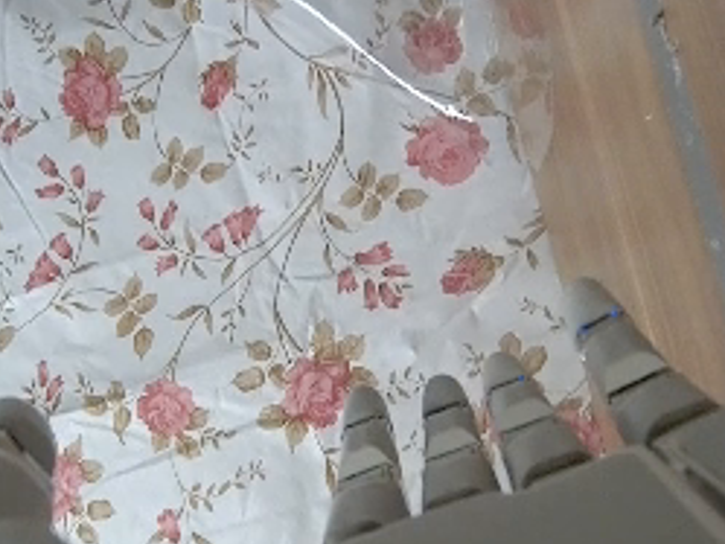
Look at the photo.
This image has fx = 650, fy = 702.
Depth estimate for point (190, 274), please. Answer in a sentence. Point (190, 274) has a depth from the camera of 57.1cm.
Depth estimate for point (642, 100), please. Answer in a sentence. Point (642, 100) has a depth from the camera of 28.1cm.
Depth estimate for point (109, 237), please. Answer in a sentence. Point (109, 237) has a depth from the camera of 59.4cm.
Depth estimate for point (545, 114), please. Answer in a sentence. Point (545, 114) has a depth from the camera of 43.5cm.
Depth estimate for point (432, 181), please. Answer in a sentence. Point (432, 181) has a depth from the camera of 54.6cm.
Depth estimate for point (278, 228), please. Answer in a sentence. Point (278, 228) has a depth from the camera of 56.5cm.
